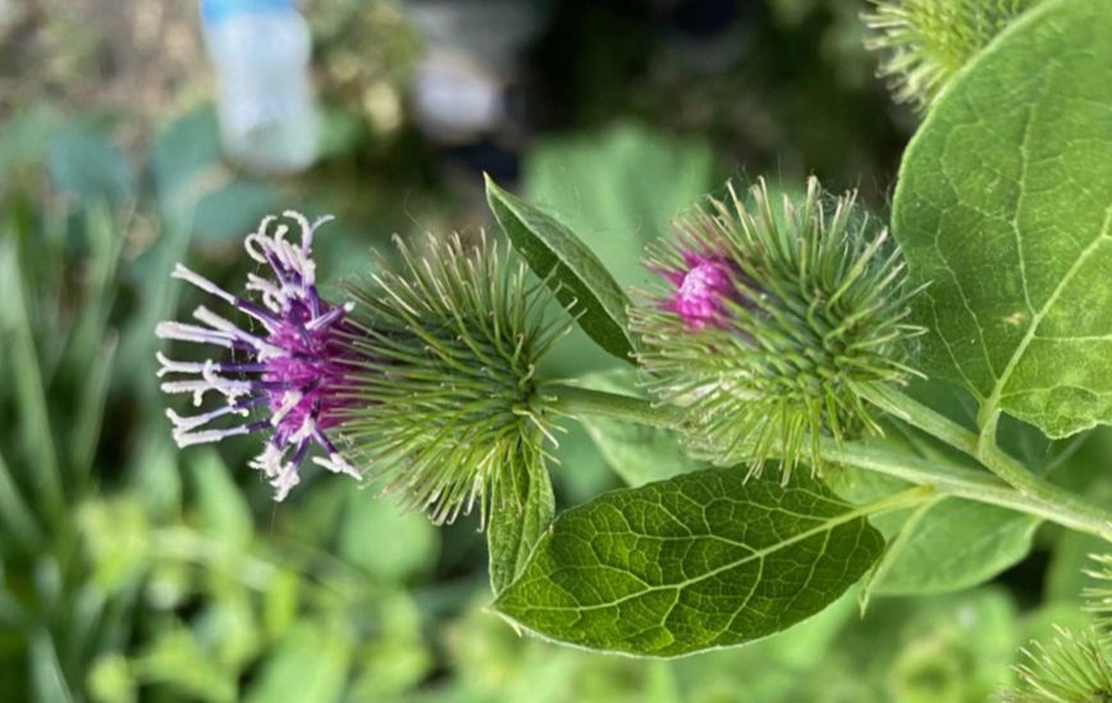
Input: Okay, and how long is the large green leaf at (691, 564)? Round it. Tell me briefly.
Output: At full length, the large green leaf at (691, 564) measures close to 0.03 metres.
